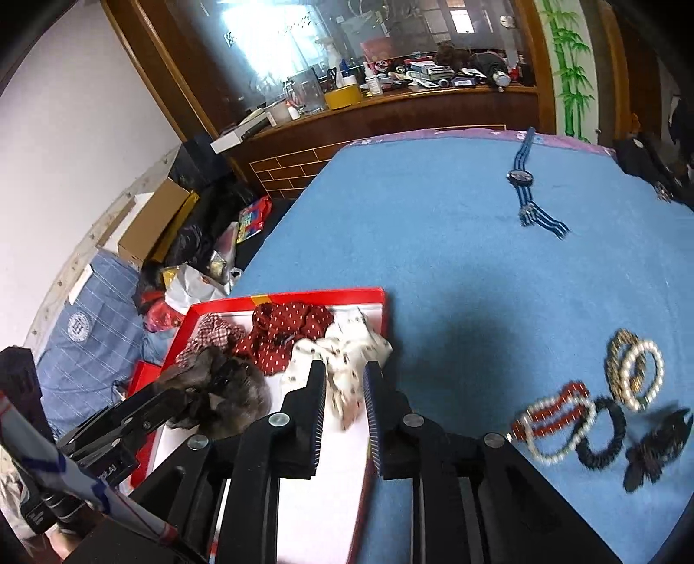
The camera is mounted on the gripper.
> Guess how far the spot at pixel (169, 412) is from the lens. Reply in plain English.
The spot at pixel (169, 412) sits 15.3 cm from the camera.
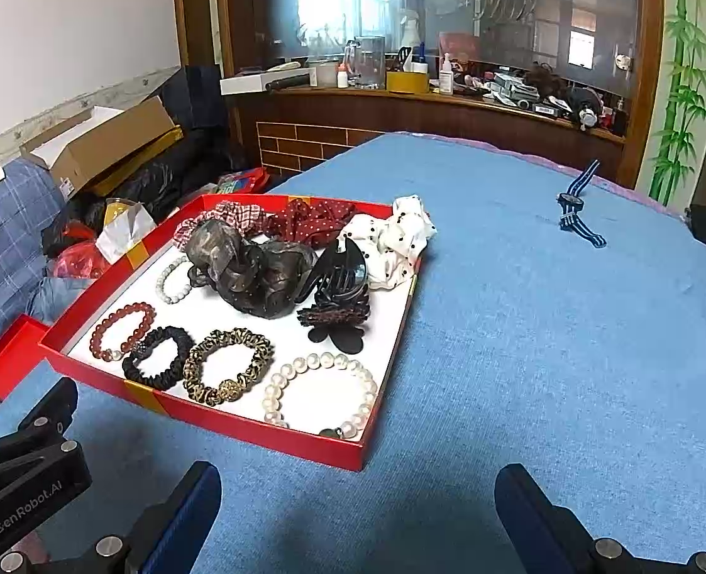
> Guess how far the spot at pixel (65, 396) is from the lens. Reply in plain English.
The spot at pixel (65, 396) sits 14.8 cm from the camera.
